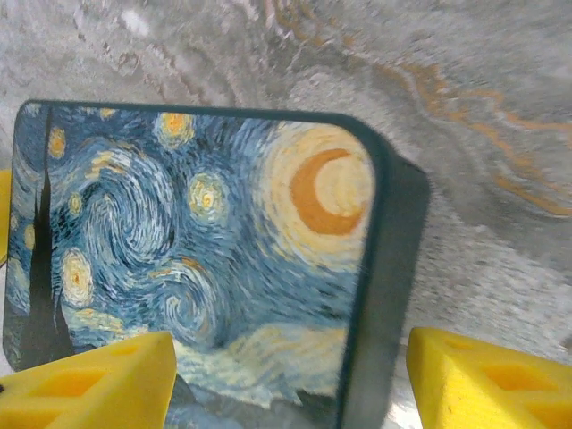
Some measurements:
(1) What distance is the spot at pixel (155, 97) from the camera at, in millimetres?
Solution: It's about 220 millimetres away.
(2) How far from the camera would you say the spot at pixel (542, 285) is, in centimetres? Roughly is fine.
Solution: It's about 12 centimetres away.
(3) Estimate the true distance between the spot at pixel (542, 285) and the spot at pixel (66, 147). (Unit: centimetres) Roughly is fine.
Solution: Straight line: 18 centimetres.
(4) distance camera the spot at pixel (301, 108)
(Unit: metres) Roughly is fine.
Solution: The camera is 0.17 metres from the spot at pixel (301, 108).
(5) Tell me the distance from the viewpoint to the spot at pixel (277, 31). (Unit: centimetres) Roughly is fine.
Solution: Approximately 17 centimetres.
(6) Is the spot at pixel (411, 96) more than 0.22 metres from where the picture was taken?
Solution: no
